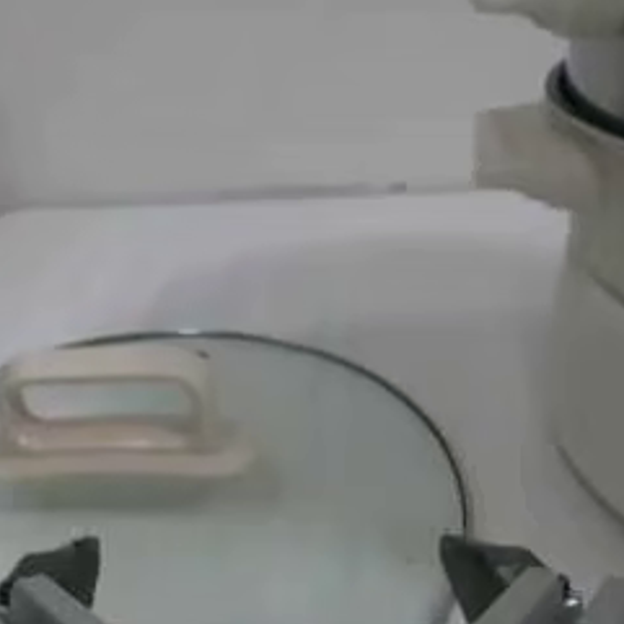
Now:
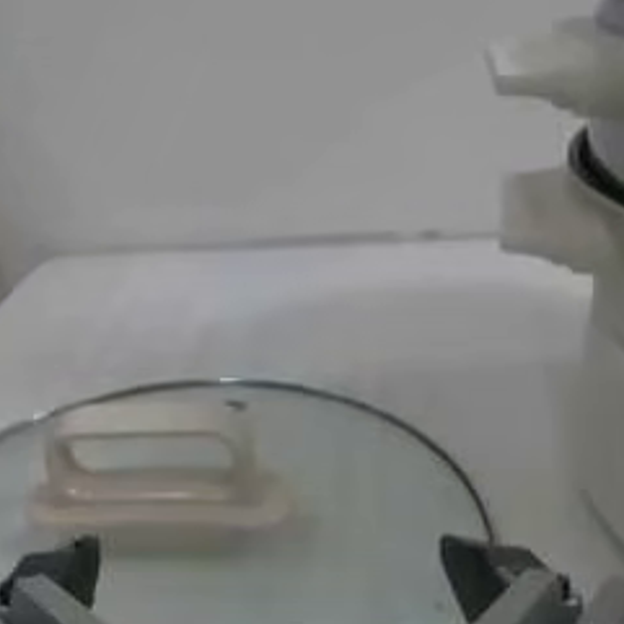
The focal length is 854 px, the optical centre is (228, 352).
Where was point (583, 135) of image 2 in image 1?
[562, 68]
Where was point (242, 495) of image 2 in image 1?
[202, 444]
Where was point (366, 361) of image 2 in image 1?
[333, 313]
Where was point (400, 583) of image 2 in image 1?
[372, 539]
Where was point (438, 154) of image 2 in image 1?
[409, 104]
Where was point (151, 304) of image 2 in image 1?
[112, 257]
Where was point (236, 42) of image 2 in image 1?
out of view
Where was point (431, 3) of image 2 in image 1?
out of view
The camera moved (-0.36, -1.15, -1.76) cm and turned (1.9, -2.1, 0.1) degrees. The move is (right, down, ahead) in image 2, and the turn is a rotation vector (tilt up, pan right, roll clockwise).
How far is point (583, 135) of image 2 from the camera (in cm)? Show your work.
In image 1: (562, 68)
Lens distortion: small
Without the rotation = (562, 68) rotated by (-1.9, 2.1, -0.1) degrees = (594, 94)
Disparity in y = 94 - 135 = -41 px
Pixels from centre = 94 - 352 = -258 px
Depth = (focal length * move down - pixels from centre * move ahead) / disparity = (854 * (-1.15) - (-258) * (-1.76)) / (-41) = (-982.1 - 454.08) / (-41) = -1436.18 / (-41) = 35.0 cm
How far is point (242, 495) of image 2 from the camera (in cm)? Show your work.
In image 1: (202, 444)
Lens distortion: small
Without the rotation = (202, 444) rotated by (-1.9, 2.1, -0.1) degrees = (233, 473)
Disparity in y = 473 - 495 = -22 px
Pixels from centre = 473 - 352 = 121 px
Depth = (focal length * move down - pixels from centre * move ahead) / disparity = (854 * (-1.15) - 121 * (-1.76)) / (-22) = (-982.1 - (-212.96)) / (-22) = -769.14 / (-22) = 35.0 cm
